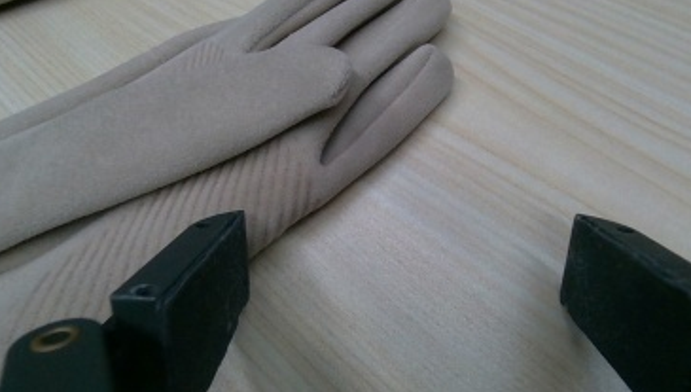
the point at (x=256, y=211)/the point at (x=529, y=72) closer to camera	The point at (x=256, y=211).
the point at (x=478, y=222) distance from viewpoint	112 mm.
range to the glove at pixel (x=173, y=139)	103 mm.
the point at (x=159, y=25) camera depth	157 mm.
sensor-to-point at (x=10, y=324) distance	81 mm.
depth of the point at (x=686, y=249)	105 mm.
